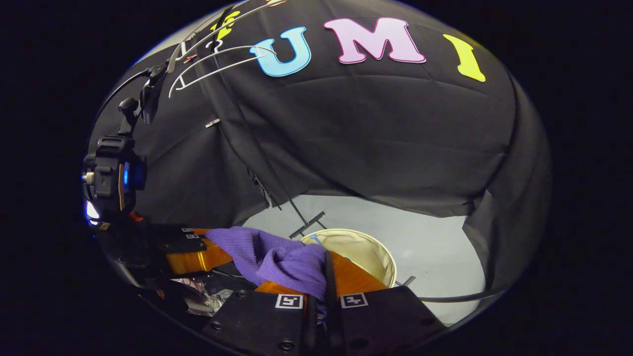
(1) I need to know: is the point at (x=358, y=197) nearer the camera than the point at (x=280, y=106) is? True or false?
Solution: False
